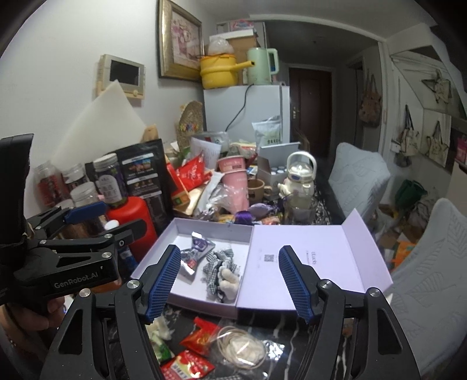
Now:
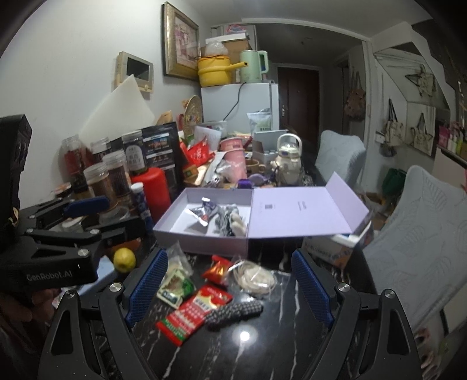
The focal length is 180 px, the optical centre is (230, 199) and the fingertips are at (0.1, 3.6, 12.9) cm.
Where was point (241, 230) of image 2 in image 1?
[232, 288]
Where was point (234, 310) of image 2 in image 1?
out of view
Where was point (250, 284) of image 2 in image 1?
[235, 358]
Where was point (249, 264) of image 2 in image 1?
[237, 331]
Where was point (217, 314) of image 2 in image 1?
out of view
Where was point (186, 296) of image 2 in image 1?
[163, 361]
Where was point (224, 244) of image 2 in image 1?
[210, 307]
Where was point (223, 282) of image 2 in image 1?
[204, 353]
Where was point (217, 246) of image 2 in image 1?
[203, 307]
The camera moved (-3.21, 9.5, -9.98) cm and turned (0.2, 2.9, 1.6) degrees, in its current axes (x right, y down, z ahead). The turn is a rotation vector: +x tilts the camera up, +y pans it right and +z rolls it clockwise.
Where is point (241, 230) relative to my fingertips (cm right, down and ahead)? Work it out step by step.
Same point in image 1: (232, 288)
Lens distortion: too large to triangulate
Depth ≈ 39.5 cm
Right of the camera ≈ 2.6 cm
Down from the camera ≈ 6.9 cm
Offset = (right, down, depth) - fingertips = (2.6, 6.9, 39.5) - (0.1, 3.6, 12.9) = (2.5, 3.3, 26.6) cm
Between the fingers? no
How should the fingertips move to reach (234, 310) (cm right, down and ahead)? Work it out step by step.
Same point in image 1: out of view, so can't triangulate
Depth ≈ 24.7 cm
Right of the camera ≈ 0.7 cm
Down from the camera ≈ 17.6 cm
Offset = (right, down, depth) - fingertips = (0.7, 17.6, 24.7) - (0.1, 3.6, 12.9) = (0.6, 14.0, 11.8) cm
Between the fingers? no
